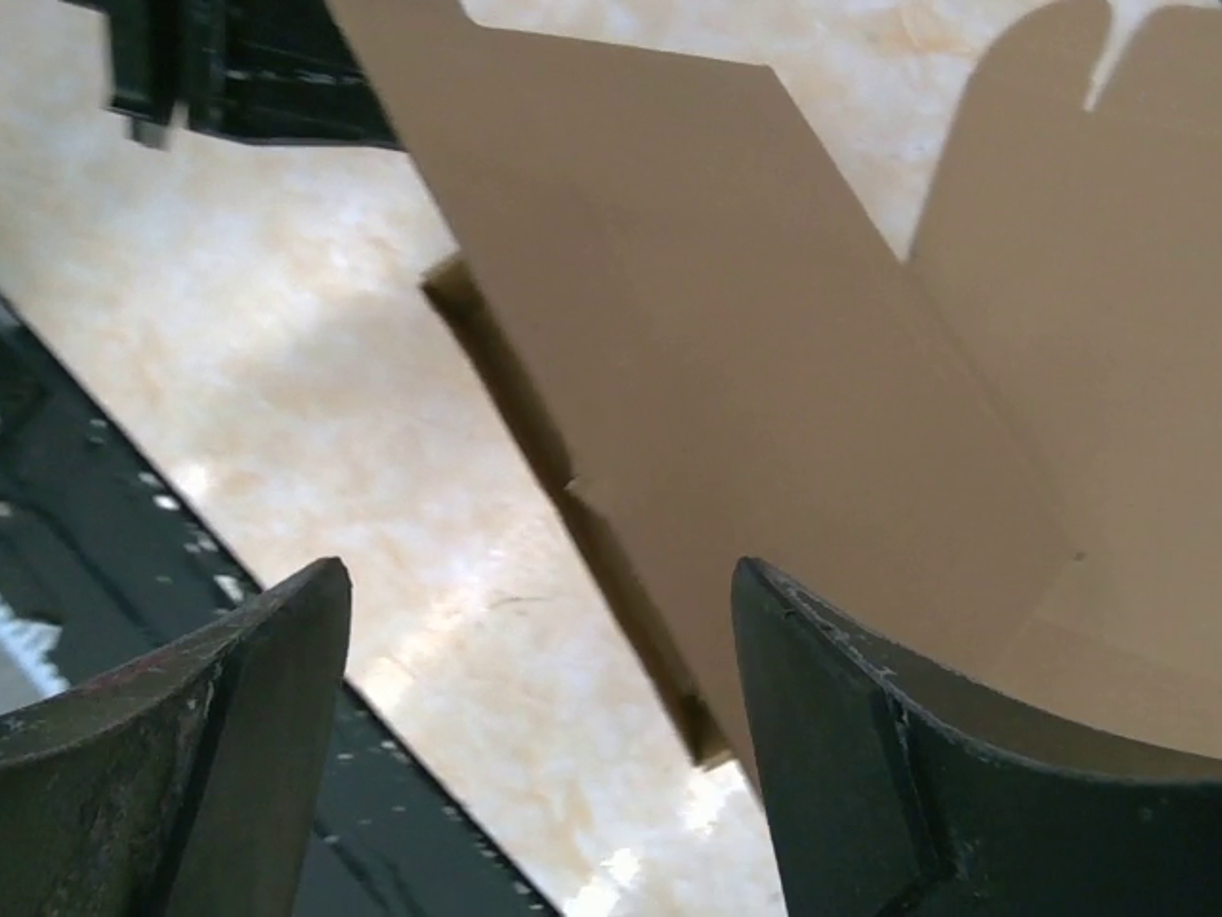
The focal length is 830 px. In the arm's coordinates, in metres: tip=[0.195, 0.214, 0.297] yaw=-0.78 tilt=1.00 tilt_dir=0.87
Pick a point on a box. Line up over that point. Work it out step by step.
Box: at (1142, 218)
Going straight down, the gripper lands at: (618, 575)
Gap right in the image ≈ 0.262 m
Gap up in the image ≈ 0.175 m
Image right, in the arm's axes = (cos(yaw), sin(yaw)) = (cos(-0.78), sin(-0.78)) = (0.711, -0.703)
Image up, in the arm's axes = (-sin(yaw), cos(yaw)) = (0.703, 0.711)
Move = gap right · image right + gap up · image up = 0.262 · (0.711, -0.703) + 0.175 · (0.703, 0.711) = (0.309, -0.060) m
Goal = tip + move = (0.195, 0.214) + (0.309, -0.060) = (0.504, 0.154) m
Distance to move = √(0.309² + (-0.060)²) = 0.315 m
Already lined up (within 0.02 m)? 0.315 ≥ 0.02, so no
